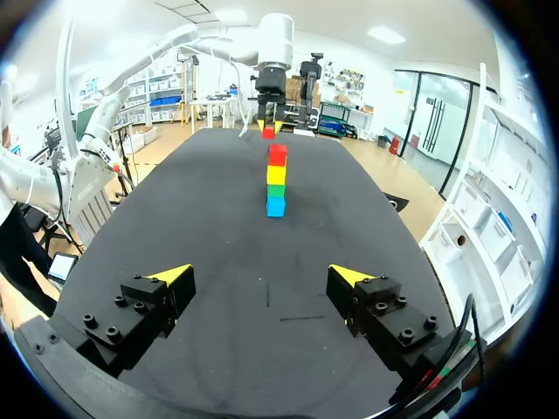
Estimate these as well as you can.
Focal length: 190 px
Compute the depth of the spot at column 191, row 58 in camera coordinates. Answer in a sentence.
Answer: Seen from the camera, the spot at column 191, row 58 lies at a depth of 2.999 meters.
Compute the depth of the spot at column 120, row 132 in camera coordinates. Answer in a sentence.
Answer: Seen from the camera, the spot at column 120, row 132 lies at a depth of 1.109 meters.
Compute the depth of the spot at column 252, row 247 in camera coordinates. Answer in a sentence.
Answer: Seen from the camera, the spot at column 252, row 247 lies at a depth of 0.283 meters.
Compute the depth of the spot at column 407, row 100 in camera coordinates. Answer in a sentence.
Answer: Seen from the camera, the spot at column 407, row 100 lies at a depth of 2.845 meters.
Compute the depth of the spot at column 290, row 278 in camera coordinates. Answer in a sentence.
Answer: Seen from the camera, the spot at column 290, row 278 lies at a depth of 0.243 meters.
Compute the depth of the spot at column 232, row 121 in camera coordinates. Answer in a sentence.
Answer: Seen from the camera, the spot at column 232, row 121 lies at a depth of 3.215 meters.
